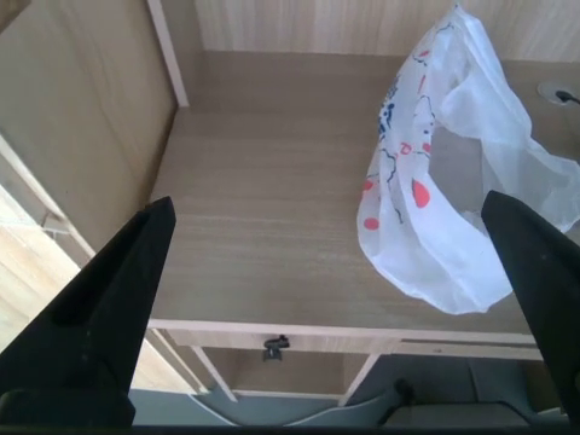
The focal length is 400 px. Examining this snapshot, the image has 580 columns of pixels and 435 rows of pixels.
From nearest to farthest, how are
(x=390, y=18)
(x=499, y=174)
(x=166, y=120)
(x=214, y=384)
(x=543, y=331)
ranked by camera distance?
(x=543, y=331) < (x=499, y=174) < (x=166, y=120) < (x=390, y=18) < (x=214, y=384)

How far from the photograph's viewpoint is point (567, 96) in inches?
24.29

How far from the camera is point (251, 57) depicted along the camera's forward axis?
667mm

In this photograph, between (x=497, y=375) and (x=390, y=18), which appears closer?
(x=390, y=18)

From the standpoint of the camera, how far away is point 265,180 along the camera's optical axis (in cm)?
51.7

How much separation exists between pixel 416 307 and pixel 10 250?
410 mm

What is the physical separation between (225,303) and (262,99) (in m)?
0.326

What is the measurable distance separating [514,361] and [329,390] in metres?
0.527

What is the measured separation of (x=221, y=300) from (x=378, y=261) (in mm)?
167

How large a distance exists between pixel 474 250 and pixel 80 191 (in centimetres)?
36.9

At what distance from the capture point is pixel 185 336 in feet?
1.644

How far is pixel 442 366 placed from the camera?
1.063 m

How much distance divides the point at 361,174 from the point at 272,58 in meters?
0.276

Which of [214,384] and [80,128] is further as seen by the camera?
[214,384]

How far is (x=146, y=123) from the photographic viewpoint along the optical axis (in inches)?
20.09

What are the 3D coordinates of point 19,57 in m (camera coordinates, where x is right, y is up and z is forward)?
(-0.197, 0.117, 0.294)

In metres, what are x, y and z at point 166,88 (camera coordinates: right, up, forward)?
(-0.172, 0.178, 0.562)

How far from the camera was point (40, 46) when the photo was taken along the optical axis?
315mm

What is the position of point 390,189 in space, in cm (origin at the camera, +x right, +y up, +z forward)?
(10.8, 3.0, 43.5)

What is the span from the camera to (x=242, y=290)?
1.408ft

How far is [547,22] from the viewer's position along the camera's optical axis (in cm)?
61.8

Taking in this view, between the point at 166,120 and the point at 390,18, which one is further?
the point at 390,18

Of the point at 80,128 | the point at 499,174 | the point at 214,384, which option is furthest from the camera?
the point at 214,384
